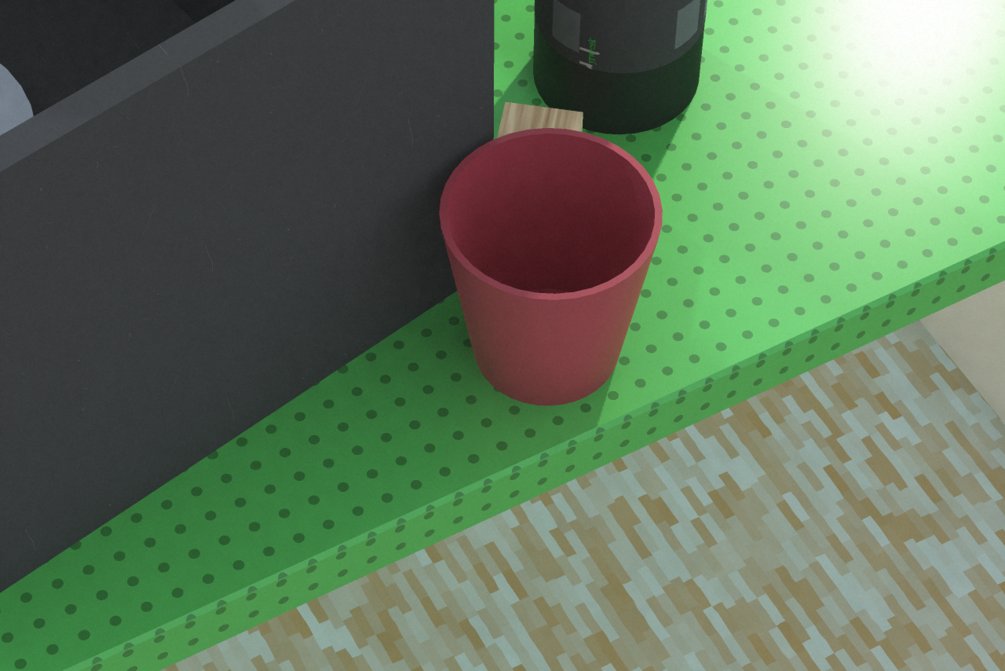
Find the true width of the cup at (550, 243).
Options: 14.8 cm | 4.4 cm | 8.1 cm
8.1 cm
